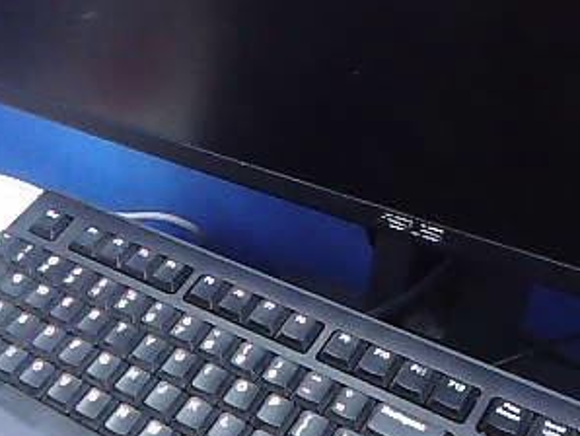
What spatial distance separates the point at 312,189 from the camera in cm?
38.3

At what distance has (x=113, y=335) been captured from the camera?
1.449 feet

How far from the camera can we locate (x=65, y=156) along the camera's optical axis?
672 millimetres

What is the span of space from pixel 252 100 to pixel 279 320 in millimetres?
113

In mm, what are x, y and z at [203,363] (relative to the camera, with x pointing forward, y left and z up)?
(425, 42, -70)

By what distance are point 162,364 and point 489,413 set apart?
157 mm

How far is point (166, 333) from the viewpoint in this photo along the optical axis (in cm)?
43.8

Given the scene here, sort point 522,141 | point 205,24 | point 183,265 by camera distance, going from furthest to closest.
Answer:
point 183,265 > point 205,24 > point 522,141

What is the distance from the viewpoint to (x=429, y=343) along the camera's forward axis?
411 millimetres

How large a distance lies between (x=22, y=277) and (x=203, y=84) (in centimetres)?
16.7

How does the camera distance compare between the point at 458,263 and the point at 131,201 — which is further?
the point at 131,201

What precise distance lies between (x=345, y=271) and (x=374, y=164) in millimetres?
207

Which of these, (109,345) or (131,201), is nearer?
(109,345)

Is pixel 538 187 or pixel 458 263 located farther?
pixel 458 263

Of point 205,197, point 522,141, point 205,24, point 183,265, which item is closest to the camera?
point 522,141

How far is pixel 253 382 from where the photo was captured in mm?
412

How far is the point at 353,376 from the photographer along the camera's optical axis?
40.5 cm

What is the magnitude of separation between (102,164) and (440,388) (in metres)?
0.35

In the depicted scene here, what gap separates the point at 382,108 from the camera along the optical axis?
34.7 centimetres

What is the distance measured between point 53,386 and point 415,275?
7.20 inches

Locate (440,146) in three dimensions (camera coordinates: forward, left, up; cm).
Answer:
(34.0, -5.7, 2.7)

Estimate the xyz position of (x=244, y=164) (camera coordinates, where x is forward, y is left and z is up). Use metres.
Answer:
(0.400, 0.021, 0.024)

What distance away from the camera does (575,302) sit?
0.43 meters
